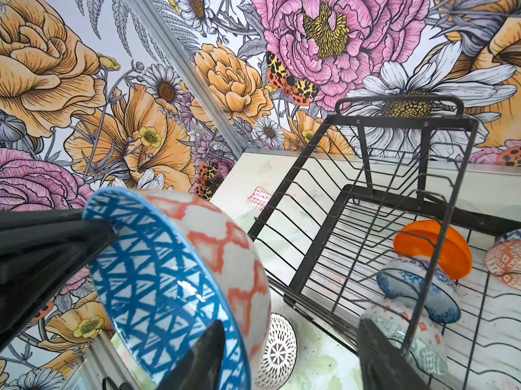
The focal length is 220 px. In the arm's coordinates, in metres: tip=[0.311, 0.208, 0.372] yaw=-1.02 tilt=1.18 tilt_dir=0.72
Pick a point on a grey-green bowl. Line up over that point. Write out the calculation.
Grey-green bowl: pixel (421, 351)
Where the gripper would land: (288, 332)
Gap right in the picture ≈ 0.076 m
Gap up in the picture ≈ 0.025 m (measured in the arm's xy plane; from this camera angle, the point appears below the landing spot)
Picture right, in the arm's axes = (cos(yaw), sin(yaw)) = (cos(-1.02), sin(-1.02)) = (0.523, -0.852)
Picture up, in the arm's axes = (-sin(yaw), cos(yaw)) = (0.852, 0.523)
Move = gap right · picture right + gap up · picture up = 0.076 · (0.523, -0.852) + 0.025 · (0.852, 0.523) = (0.061, -0.052) m
Goal = tip + move = (0.311, 0.208) + (0.061, -0.052) = (0.372, 0.156) m
Distance to move = √(0.061² + (-0.052)²) = 0.080 m
Lined up before the move (within 0.02 m)? 0.080 ≥ 0.02, so no
